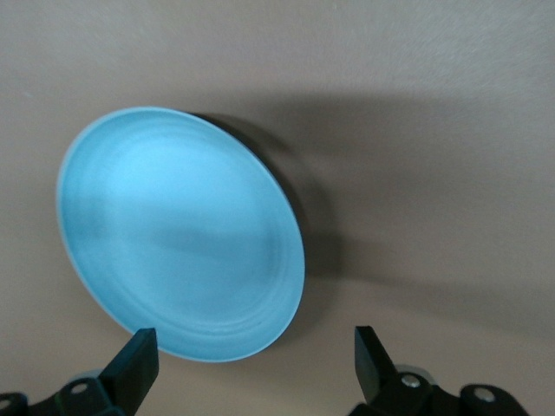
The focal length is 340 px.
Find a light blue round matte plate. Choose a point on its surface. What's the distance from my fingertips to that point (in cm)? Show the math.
Where the fingertips would meet: pixel (257, 331), depth ~ 16.4 cm
Light blue round matte plate: pixel (179, 229), depth ~ 26.2 cm
Forward = object depth - fingertip depth = 26.2 - 16.4 = 9.8 cm
Right of the fingertips ~ -6.7 cm
Down from the fingertips ~ -4.4 cm
Total distance = sqrt(forward**2 + right**2 + down**2) = sqrt(9.8**2 + (-6.7)**2 + (-4.4)**2) = 12.7 cm
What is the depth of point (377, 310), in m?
0.24
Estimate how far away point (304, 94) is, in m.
0.20
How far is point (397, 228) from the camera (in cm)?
21.3
